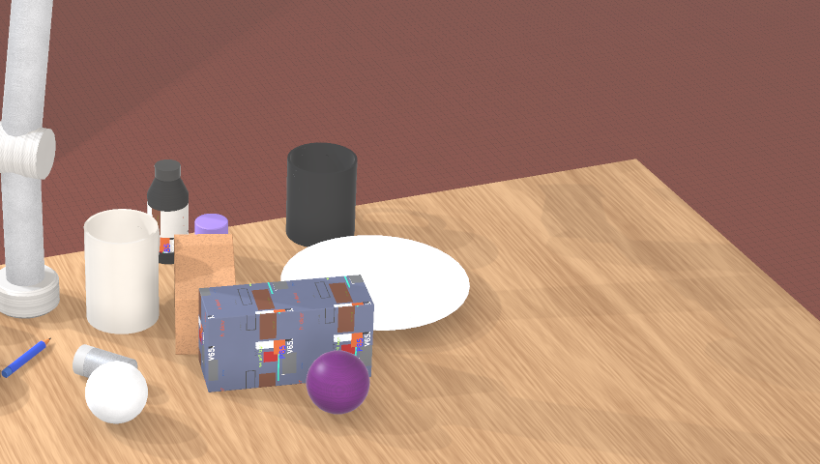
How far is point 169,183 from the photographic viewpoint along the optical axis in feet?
8.149

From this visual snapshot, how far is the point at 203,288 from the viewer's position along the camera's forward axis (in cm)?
229.9

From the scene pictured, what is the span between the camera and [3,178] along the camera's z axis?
2341mm

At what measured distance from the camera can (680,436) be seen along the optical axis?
2258 mm

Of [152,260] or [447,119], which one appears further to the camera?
[447,119]

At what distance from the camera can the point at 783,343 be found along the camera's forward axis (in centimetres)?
243.1

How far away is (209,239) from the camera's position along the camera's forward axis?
7.995 feet

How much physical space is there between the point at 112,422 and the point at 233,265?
25.9cm

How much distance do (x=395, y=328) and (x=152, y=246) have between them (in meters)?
0.281

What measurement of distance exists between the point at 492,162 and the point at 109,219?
2.072 metres

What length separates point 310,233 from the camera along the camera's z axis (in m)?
2.565

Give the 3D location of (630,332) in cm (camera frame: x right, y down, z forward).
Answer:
(25.0, 11.3, 243.8)

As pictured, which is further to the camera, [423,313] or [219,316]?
[423,313]

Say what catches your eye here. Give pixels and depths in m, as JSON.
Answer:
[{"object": "box", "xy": [280, 330], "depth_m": 2.274}]

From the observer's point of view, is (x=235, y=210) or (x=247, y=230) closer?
(x=247, y=230)

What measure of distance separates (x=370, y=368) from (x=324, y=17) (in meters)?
2.774

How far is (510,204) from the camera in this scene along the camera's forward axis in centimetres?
269.4

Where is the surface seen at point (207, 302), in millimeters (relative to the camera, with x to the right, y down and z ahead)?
(-213, 74, 2275)
